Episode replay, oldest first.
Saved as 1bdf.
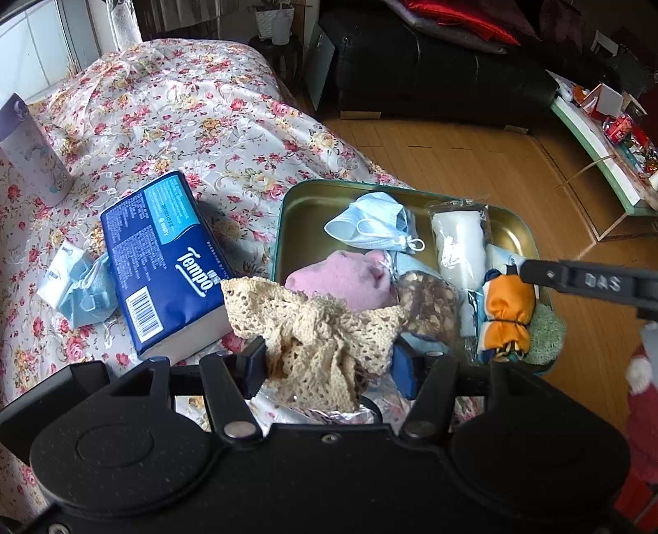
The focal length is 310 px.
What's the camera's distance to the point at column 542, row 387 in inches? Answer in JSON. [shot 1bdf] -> {"value_in": 2.9}
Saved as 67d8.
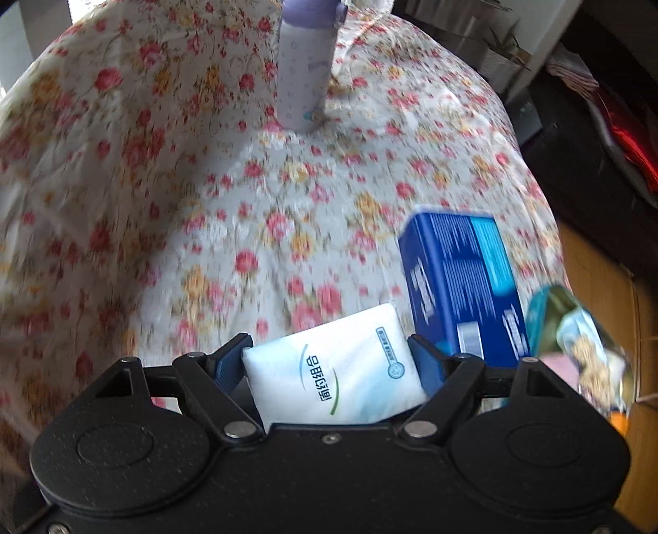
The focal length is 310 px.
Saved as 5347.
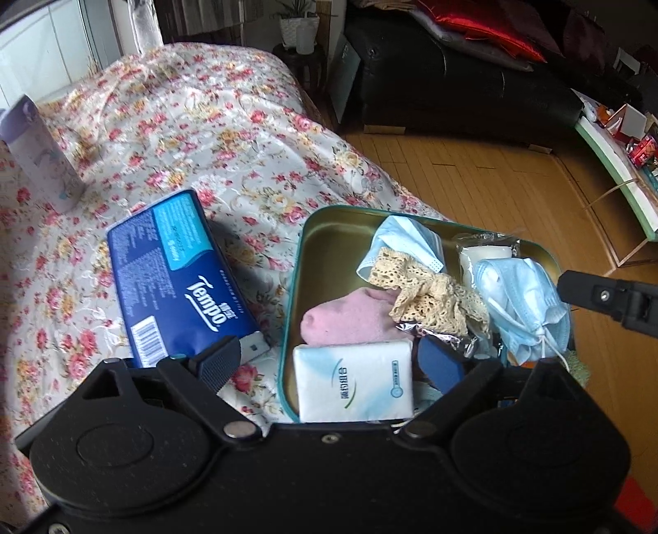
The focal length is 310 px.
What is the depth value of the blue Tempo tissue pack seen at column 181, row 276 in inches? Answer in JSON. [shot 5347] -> {"value_in": 8.2}
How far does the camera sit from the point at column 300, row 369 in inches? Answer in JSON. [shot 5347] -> {"value_in": 7.3}
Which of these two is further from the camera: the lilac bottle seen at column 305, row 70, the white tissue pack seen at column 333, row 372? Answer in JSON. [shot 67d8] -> {"value": "lilac bottle"}
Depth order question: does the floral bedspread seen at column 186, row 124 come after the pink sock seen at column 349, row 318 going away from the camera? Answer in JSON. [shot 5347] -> {"value": true}
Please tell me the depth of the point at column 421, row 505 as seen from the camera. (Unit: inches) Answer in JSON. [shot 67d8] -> {"value_in": 1.5}
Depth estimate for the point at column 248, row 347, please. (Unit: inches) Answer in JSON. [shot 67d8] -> {"value_in": 5.0}
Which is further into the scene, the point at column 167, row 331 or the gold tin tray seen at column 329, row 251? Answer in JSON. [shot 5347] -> {"value": "gold tin tray seen at column 329, row 251"}
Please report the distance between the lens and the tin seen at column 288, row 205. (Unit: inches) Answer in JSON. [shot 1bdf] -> {"value_in": 11.9}
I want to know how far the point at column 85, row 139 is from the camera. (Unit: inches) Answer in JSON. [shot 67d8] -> {"value_in": 6.3}
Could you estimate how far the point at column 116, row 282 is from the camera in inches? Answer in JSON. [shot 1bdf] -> {"value_in": 8.1}
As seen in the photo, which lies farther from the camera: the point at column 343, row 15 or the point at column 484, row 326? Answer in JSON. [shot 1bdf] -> {"value": "point at column 343, row 15"}
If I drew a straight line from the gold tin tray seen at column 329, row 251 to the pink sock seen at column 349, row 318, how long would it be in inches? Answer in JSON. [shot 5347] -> {"value_in": 3.9}
